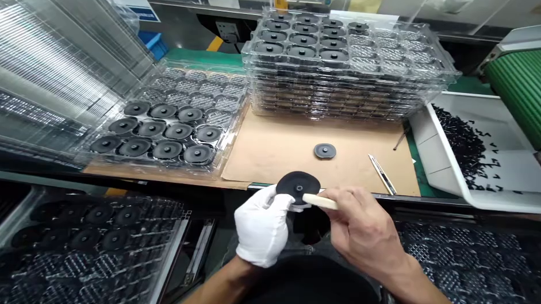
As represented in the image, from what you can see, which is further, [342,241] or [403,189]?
[403,189]

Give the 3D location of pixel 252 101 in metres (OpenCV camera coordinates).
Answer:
(-0.049, -0.199, 0.552)

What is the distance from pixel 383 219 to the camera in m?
0.19

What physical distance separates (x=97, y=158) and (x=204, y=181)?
0.26 m

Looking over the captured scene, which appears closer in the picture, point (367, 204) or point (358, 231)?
point (358, 231)

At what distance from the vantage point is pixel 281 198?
0.26m

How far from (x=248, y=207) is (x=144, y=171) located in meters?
0.39

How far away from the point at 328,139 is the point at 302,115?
0.427 feet

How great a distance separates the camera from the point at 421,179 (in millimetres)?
449

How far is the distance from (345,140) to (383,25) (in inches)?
19.00

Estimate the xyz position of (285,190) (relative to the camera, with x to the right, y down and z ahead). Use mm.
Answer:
(22, 72, 267)

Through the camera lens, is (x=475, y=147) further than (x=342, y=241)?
Yes

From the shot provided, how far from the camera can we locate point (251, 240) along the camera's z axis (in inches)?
9.31

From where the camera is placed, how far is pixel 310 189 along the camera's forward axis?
0.27m

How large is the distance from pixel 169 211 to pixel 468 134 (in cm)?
102.2

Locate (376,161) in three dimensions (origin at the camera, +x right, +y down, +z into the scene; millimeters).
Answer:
(297, 37, 481)

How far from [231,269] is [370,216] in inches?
7.40

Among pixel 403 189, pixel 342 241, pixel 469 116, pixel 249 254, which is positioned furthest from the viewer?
pixel 469 116

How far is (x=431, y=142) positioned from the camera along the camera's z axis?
42.9 centimetres

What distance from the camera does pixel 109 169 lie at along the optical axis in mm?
515

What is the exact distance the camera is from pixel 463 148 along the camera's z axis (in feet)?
1.49

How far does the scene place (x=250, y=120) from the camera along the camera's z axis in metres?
0.57

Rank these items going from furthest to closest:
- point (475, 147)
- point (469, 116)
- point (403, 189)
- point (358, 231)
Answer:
1. point (469, 116)
2. point (475, 147)
3. point (403, 189)
4. point (358, 231)
